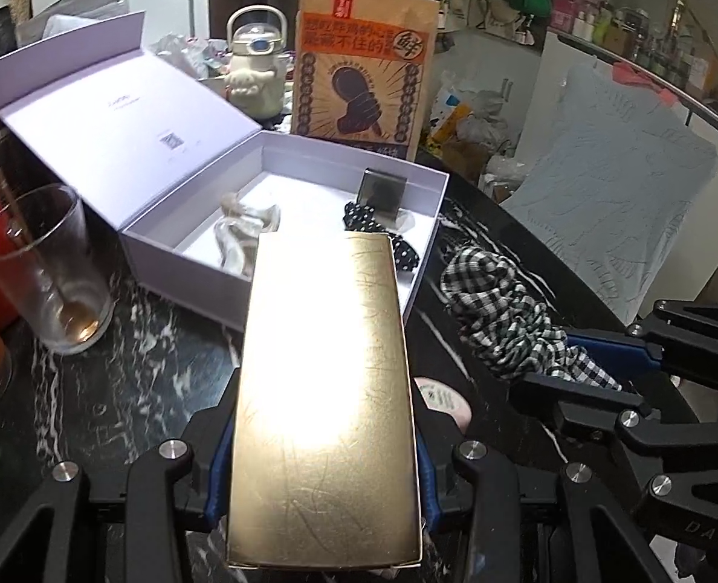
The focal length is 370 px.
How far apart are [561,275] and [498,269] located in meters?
0.29

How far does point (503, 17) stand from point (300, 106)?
92.85 inches

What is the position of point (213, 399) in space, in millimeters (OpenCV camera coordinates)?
(-94, 72, 223)

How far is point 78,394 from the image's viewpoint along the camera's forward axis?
7.92 inches

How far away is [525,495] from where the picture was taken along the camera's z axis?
68 mm

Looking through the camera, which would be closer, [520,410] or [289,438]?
[289,438]

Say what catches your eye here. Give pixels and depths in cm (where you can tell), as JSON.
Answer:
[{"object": "long gold box", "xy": [322, 405], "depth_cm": 8.6}, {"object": "open lilac box", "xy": [175, 251]}, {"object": "glass", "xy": [49, 267]}, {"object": "kettle-shaped bottle", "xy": [257, 61], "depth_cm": 46.7}, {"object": "scrunchie", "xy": [496, 314], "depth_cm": 12.6}]

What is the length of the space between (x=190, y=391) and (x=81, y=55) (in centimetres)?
38.7

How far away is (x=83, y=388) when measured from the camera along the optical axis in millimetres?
206

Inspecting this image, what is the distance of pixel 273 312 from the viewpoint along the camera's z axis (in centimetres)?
9.9

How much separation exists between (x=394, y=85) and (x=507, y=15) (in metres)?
2.32

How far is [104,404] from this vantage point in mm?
202

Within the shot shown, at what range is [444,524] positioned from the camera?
0.217 feet

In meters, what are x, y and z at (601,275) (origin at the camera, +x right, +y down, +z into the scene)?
(0.559, -0.033, 0.719)

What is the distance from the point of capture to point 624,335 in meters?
0.12

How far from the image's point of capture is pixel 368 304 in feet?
0.34

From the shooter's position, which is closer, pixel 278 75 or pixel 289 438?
pixel 289 438

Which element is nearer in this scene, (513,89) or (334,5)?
(334,5)
